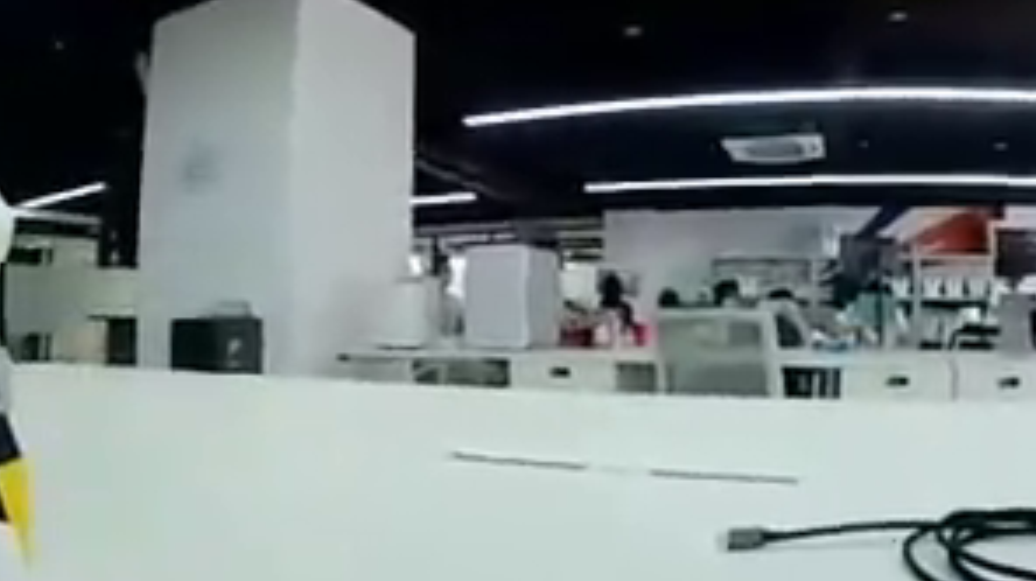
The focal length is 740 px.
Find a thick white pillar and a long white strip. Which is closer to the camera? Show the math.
Thick white pillar: at (278, 110), depth ≈ 348.3 cm
Long white strip: at (817, 92), depth ≈ 457.5 cm
Compare the depths: 348.3 < 457.5
Closer to the camera: thick white pillar
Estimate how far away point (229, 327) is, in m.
3.27
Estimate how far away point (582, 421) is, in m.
0.91
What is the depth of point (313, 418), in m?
0.94
